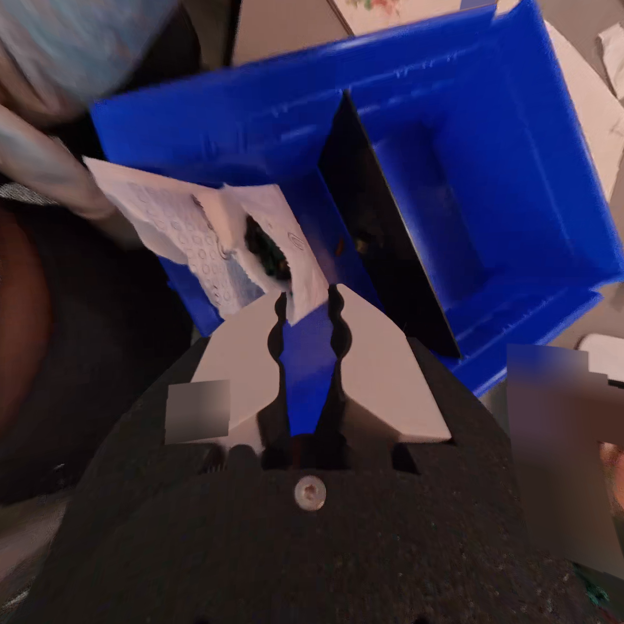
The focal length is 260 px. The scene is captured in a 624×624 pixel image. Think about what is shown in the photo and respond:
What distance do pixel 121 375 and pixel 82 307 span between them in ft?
0.243

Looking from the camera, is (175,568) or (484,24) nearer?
(175,568)

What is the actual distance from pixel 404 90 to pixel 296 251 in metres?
0.148

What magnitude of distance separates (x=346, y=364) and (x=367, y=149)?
0.508 ft

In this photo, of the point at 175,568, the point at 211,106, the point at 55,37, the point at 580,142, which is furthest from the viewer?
the point at 580,142

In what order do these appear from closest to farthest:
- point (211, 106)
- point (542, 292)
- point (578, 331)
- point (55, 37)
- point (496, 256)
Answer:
point (211, 106) → point (55, 37) → point (542, 292) → point (496, 256) → point (578, 331)

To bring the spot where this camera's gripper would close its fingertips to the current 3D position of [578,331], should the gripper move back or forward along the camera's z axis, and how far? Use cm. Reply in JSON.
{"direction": "forward", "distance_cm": 18.4}

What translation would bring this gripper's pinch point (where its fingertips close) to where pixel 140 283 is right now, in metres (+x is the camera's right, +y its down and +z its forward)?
(-0.182, -0.020, 0.137)

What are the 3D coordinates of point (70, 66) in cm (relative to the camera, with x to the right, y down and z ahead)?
(-16.4, -16.7, 17.8)

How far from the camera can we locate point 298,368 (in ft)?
0.766

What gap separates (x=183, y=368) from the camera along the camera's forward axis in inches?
3.16

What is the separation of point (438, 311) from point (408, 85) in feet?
0.558

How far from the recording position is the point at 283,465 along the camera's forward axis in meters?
0.174

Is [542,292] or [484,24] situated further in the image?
[542,292]

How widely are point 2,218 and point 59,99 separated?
0.099m

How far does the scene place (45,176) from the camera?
18.9 cm

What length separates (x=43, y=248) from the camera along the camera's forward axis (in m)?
0.215

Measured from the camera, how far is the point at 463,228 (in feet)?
0.924

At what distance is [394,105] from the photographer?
209 millimetres

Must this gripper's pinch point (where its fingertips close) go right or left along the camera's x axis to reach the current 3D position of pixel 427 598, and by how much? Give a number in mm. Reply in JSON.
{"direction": "right", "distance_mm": 18}

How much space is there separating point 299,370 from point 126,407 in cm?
18.6

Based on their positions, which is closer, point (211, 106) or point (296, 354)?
point (211, 106)

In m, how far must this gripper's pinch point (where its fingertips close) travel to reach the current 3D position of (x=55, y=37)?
0.226

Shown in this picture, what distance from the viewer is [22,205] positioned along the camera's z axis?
0.221 meters

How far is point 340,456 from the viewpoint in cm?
17.5

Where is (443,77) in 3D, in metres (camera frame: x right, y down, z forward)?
(0.104, -0.185, 0.207)

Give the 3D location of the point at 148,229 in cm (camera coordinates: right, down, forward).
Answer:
(-8.8, -4.5, 14.2)
